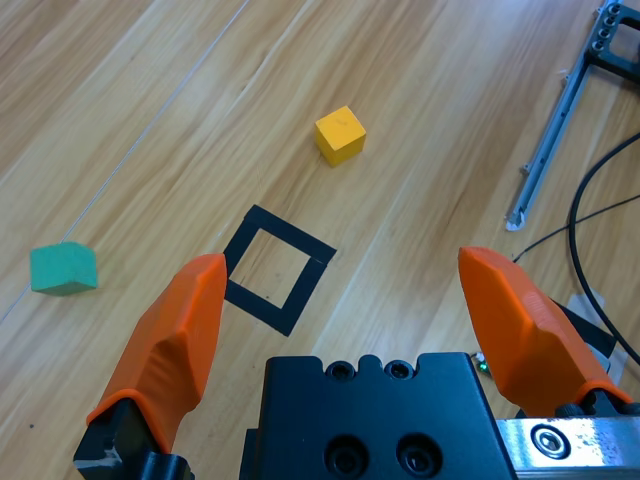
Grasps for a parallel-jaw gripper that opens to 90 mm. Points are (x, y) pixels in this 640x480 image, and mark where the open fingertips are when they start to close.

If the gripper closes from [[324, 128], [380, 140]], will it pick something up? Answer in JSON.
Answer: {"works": false, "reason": "finger_hits_object"}

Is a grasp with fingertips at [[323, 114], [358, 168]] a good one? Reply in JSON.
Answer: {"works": true}

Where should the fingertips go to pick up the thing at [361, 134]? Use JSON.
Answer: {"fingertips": [[301, 156], [373, 128]]}

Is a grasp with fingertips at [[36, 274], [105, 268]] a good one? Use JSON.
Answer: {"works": true}

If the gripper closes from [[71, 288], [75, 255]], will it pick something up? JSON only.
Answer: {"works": false, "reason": "too_narrow"}

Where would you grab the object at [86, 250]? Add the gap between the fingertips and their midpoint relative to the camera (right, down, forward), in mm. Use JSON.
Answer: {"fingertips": [[69, 314], [77, 231]], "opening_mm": 84, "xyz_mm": [-246, 29, 391]}

